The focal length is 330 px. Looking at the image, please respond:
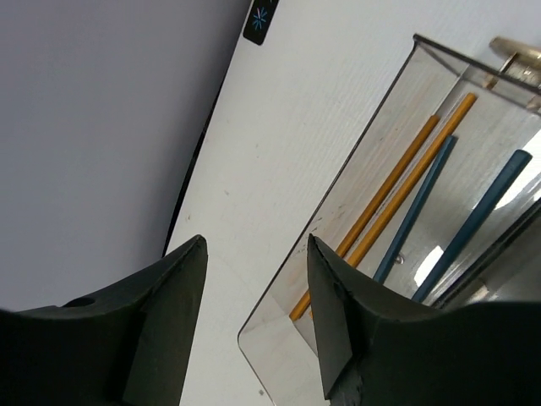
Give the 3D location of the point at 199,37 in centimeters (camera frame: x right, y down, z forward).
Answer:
(-7.0, -16.6, 32.1)

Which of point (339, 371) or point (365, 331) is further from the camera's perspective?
point (339, 371)

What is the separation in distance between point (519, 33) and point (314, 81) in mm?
131

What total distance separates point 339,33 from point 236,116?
128 millimetres

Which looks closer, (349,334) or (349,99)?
(349,334)

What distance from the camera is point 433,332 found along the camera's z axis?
4.3 cm

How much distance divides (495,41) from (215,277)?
313mm

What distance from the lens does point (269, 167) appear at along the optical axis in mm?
300

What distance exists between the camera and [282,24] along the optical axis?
0.282 meters

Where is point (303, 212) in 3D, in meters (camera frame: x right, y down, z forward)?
(0.027, 0.004, 0.275)

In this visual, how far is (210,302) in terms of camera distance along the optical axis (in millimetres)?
375

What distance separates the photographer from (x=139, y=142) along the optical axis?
1.164 feet

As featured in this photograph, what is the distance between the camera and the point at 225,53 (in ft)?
1.139

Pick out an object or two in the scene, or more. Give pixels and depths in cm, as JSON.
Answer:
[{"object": "dark label", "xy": [260, 19], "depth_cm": 30.2}]

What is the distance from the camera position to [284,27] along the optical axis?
28.1 centimetres

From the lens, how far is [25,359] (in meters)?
0.045

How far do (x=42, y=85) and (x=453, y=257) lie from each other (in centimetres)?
32.7

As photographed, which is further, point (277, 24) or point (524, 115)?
point (277, 24)
